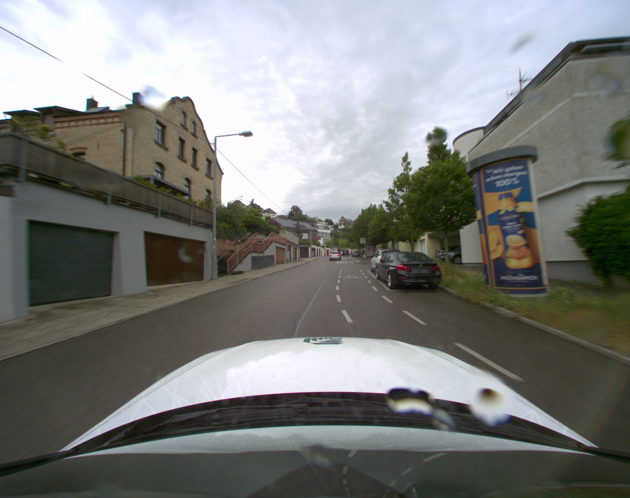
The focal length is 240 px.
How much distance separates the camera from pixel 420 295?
7.95 m

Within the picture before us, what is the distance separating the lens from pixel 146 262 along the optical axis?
9855 millimetres

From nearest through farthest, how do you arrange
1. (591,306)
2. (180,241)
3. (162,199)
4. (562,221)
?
(591,306) → (562,221) → (162,199) → (180,241)

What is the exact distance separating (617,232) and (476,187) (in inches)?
165

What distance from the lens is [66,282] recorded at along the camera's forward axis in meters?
7.30

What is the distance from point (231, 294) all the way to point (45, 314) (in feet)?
15.2

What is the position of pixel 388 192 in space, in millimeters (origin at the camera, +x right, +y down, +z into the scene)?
(5389, -4091, 17391)

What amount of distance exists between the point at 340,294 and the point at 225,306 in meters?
3.60

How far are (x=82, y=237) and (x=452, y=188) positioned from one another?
45.6 feet

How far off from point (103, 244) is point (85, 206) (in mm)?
1386

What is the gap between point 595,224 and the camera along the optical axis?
724cm

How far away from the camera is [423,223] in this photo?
1087 centimetres

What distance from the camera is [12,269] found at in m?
5.89

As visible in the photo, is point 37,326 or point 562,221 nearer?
point 37,326

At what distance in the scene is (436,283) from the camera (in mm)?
8318

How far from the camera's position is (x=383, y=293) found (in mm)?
8156

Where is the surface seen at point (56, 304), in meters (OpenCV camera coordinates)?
(-7.20, 1.52, 6.83)

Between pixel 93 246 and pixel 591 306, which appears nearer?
pixel 591 306

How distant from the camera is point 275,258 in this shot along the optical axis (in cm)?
2695

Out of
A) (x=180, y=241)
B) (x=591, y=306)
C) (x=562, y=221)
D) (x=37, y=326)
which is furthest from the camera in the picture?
(x=180, y=241)

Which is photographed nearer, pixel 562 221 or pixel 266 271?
pixel 562 221

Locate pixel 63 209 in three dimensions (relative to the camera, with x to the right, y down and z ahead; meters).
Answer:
(-7.34, -1.13, 7.11)

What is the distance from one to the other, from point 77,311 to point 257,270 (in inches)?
520
